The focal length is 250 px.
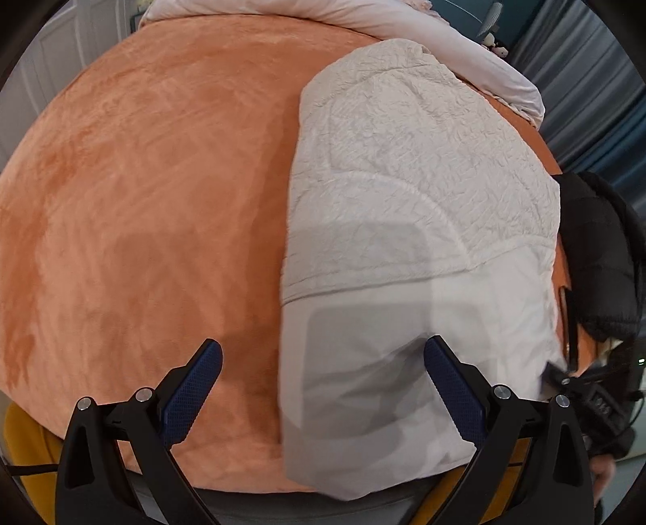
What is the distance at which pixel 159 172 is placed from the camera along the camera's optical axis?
0.661 ft

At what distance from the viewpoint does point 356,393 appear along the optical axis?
0.344 ft

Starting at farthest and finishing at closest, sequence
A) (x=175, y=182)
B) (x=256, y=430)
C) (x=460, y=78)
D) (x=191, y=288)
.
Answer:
(x=460, y=78) → (x=175, y=182) → (x=191, y=288) → (x=256, y=430)

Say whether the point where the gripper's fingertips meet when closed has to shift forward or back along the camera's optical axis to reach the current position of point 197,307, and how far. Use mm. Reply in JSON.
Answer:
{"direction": "forward", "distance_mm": 41}

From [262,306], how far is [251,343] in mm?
29

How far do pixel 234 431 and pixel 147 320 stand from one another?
0.107m

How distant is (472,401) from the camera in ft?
0.208

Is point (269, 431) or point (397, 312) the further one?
point (269, 431)

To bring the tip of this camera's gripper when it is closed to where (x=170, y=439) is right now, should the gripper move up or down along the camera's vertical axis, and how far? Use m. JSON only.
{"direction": "down", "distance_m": 0.018}

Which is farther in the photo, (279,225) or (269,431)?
(279,225)

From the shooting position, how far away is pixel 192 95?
25.5cm

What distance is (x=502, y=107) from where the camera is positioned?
2.023 feet

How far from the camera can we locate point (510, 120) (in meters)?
0.580

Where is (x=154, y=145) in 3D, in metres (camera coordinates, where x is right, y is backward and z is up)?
(-0.195, -0.211, 0.144)

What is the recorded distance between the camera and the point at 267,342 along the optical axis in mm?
176

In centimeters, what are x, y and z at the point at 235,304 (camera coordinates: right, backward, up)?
(-6.7, -18.0, -2.5)

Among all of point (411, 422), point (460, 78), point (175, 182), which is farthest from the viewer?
point (460, 78)

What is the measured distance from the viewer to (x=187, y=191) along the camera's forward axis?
0.202m

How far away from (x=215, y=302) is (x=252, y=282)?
0.110ft

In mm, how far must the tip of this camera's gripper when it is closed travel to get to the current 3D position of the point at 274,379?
68

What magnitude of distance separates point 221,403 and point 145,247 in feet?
0.469

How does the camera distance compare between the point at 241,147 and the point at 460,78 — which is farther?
the point at 460,78

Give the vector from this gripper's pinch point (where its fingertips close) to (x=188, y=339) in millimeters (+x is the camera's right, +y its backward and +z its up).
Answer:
(-100, -31, -16)

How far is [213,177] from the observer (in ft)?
0.700

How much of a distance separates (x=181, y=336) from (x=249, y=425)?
84 mm

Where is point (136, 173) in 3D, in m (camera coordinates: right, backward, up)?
(-0.200, -0.195, 0.104)

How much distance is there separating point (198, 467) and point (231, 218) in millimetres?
210
